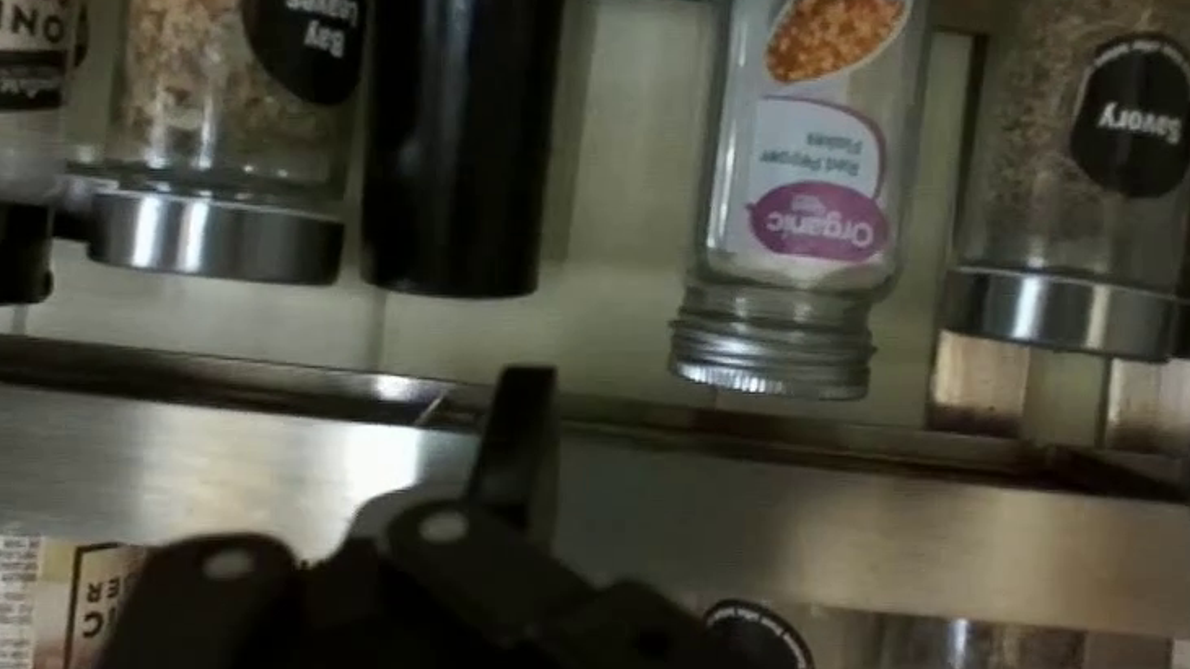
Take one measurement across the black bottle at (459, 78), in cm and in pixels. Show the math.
Actual size ≈ 3.5 cm
Edge pixels: (371, 70), (554, 87)
Size in pixels = √((554 - 371)² + (87 - 70)²) = 184 px
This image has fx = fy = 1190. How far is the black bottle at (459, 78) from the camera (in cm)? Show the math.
Distance = focal length × actual size / size in pixels = 1190 × 3.5 / 184 = 22.6 cm
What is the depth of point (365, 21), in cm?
22.4
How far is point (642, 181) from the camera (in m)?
0.29
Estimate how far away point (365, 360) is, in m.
0.29
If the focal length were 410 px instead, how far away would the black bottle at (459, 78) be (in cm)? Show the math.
Distance = focal length × actual size / size in pixels = 410 × 3.5 / 184 = 7.8 cm
